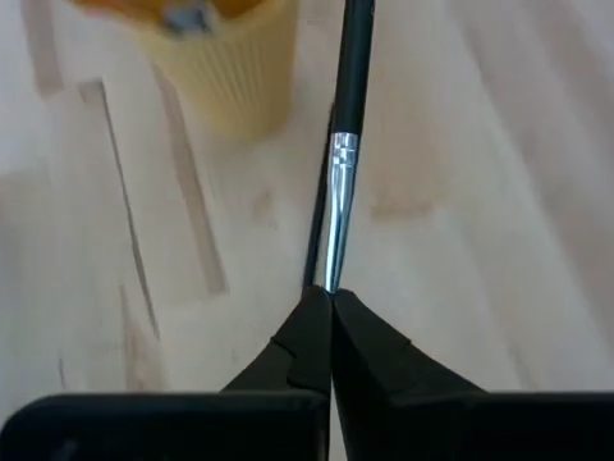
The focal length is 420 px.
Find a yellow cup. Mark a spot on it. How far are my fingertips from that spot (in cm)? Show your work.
Where the fingertips would meet: at (328, 307), depth ≈ 11.0 cm
Yellow cup: at (225, 65), depth ≈ 16.3 cm
Forward = object depth − fingertip depth = 16.3 − 11.0 = 5.3 cm
Right of the fingertips ≈ -3.6 cm
Down from the fingertips ≈ -8.6 cm
Total distance = √(forward² + right² + down²) = √(5.3² + (-3.6)² + (-8.6)²) = 10.7 cm
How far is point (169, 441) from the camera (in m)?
0.036
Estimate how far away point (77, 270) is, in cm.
23.6
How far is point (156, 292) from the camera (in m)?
0.231
